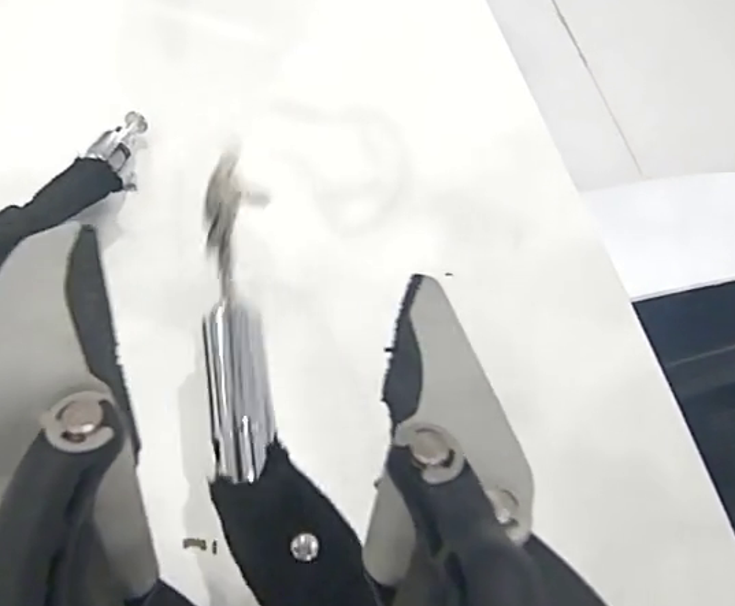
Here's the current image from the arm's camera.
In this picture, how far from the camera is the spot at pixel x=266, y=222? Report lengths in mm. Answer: 281
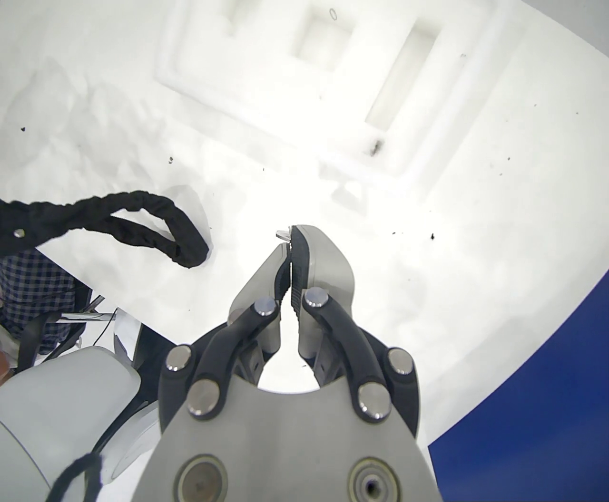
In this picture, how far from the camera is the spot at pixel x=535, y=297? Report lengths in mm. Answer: 241
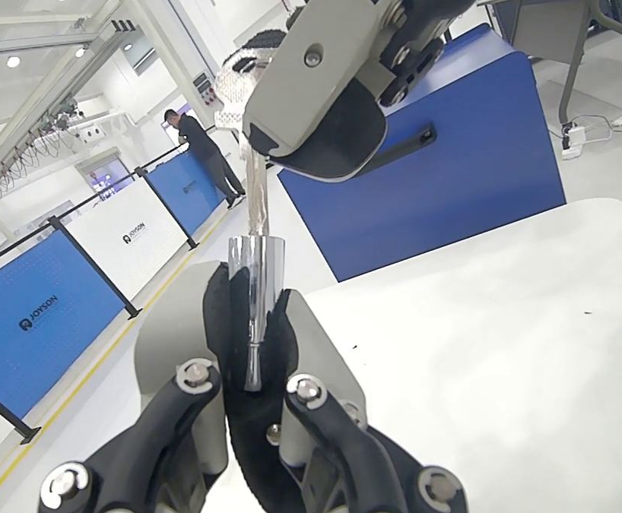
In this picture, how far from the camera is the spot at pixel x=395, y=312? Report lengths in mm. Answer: 538
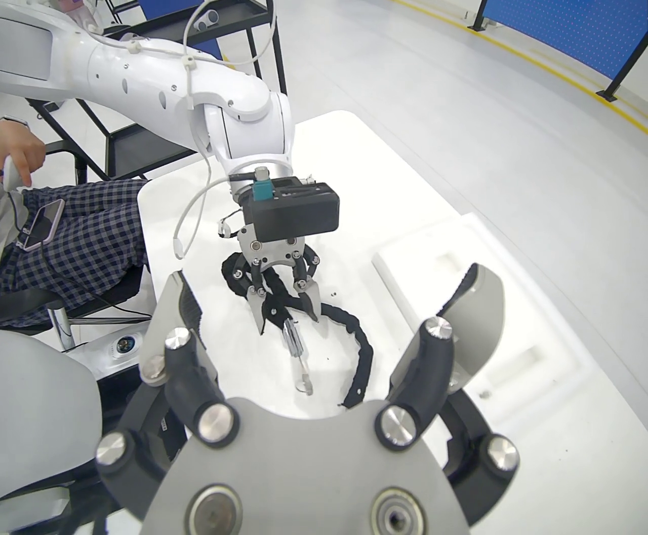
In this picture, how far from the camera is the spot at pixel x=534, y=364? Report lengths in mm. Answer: 317
